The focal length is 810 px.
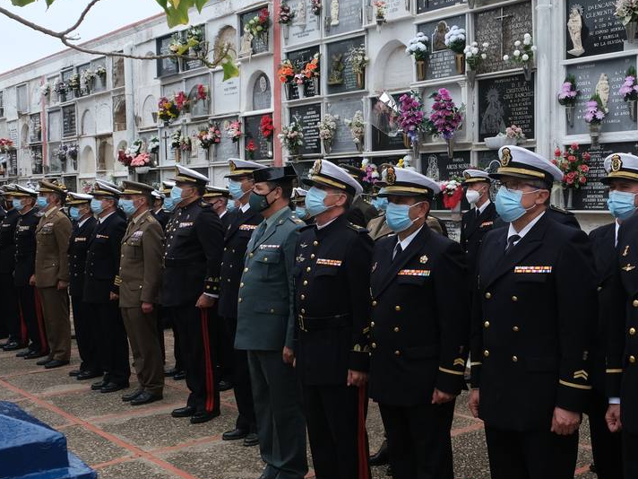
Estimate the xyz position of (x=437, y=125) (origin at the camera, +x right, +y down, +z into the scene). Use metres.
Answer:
(1.71, -1.64, 11.57)

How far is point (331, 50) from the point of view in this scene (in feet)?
47.0

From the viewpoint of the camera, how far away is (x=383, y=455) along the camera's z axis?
18.2 ft

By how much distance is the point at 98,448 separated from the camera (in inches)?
240

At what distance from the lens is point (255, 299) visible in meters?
5.34

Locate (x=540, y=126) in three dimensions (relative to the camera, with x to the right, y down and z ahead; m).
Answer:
(2.95, -1.50, 10.58)

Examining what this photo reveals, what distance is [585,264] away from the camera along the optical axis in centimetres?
334

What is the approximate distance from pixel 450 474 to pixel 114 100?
64.9 ft

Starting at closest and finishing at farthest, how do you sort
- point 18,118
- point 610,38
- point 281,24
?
point 610,38 → point 281,24 → point 18,118

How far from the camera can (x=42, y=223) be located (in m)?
9.56

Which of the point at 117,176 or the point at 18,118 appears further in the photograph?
the point at 18,118

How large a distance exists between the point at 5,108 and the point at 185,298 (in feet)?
82.4

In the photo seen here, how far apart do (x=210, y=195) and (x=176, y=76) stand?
11.6 metres

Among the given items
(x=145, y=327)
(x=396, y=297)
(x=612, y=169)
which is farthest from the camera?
(x=145, y=327)

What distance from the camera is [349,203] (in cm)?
488

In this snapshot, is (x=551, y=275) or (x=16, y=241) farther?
(x=16, y=241)

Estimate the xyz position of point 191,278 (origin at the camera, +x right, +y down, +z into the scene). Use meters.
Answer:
(-1.07, 0.33, 7.06)

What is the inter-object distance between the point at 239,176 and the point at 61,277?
3.67 meters

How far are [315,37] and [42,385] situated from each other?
27.9 ft

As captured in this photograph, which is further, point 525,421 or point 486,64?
point 486,64

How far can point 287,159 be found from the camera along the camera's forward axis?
50.9 feet

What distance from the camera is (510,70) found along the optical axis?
35.9 feet

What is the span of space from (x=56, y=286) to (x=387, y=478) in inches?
213
